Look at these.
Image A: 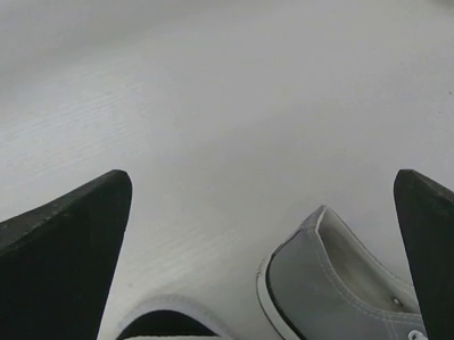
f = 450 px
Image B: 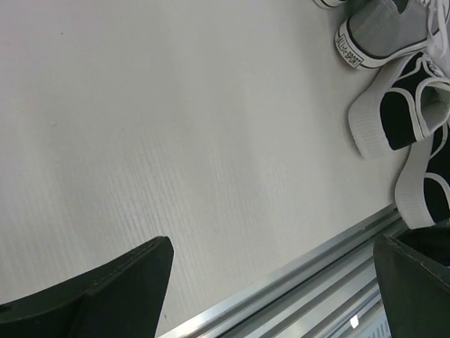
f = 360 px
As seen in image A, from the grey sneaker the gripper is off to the left.
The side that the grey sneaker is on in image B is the right.
